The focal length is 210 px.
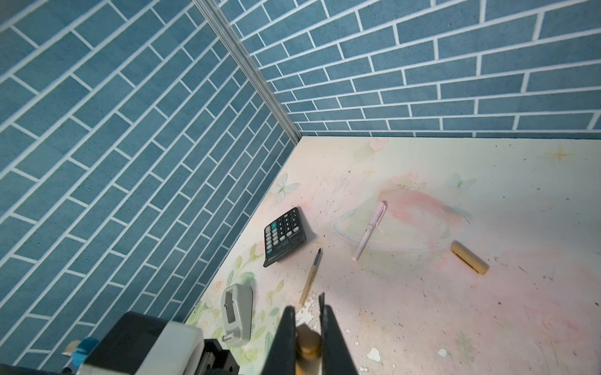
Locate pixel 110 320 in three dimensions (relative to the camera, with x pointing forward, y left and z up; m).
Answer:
(0.522, 0.484, -0.287)

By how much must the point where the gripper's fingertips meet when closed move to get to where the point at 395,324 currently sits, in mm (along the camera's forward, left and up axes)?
(264, -153, -152)

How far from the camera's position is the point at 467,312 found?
320 mm

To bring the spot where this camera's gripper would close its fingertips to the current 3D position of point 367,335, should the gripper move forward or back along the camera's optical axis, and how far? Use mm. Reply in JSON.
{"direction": "forward", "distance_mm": 275}

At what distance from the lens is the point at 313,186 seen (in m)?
0.633

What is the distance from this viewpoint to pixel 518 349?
0.277 meters

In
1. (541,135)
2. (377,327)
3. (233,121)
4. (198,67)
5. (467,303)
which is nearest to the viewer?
(467,303)

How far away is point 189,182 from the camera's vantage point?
0.603 metres

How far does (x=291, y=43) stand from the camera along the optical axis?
52.6cm

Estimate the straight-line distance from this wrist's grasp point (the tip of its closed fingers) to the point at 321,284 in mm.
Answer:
390

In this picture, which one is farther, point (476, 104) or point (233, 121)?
point (233, 121)

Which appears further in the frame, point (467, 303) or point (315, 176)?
point (315, 176)

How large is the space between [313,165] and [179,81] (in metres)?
0.419

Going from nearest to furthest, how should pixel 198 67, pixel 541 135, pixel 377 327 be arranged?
pixel 377 327, pixel 541 135, pixel 198 67

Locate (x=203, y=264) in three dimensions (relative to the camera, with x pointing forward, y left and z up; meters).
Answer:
(0.673, 0.325, -0.204)

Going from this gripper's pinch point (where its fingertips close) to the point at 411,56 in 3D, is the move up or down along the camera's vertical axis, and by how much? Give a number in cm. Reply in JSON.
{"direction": "up", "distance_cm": 30.3}

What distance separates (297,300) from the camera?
1.538 feet

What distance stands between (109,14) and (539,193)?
871 mm

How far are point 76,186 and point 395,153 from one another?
28.45 inches

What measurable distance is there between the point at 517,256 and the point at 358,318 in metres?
0.270

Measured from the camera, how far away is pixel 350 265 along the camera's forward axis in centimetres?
45.1

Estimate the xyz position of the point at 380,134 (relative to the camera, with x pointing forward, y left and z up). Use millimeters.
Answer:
(609, -215, 166)

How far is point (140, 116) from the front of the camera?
0.499 m

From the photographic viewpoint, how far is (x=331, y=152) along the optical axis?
0.672m

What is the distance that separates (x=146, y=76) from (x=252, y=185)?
0.389 m

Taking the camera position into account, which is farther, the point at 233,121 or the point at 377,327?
the point at 233,121

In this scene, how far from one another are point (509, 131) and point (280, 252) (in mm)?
544
